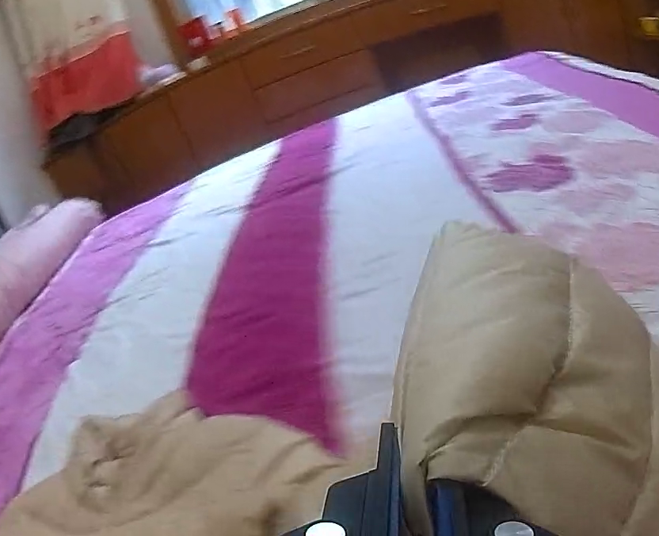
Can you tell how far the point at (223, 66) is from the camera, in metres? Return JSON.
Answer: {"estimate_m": 1.998}
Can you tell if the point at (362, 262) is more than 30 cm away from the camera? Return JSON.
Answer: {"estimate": true}
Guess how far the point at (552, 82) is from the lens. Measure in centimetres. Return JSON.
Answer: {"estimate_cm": 95.7}
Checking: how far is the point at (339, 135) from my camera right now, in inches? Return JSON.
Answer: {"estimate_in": 47.0}
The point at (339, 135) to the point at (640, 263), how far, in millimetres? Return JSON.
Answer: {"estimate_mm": 919}
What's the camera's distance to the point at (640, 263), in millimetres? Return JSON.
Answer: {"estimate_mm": 373}
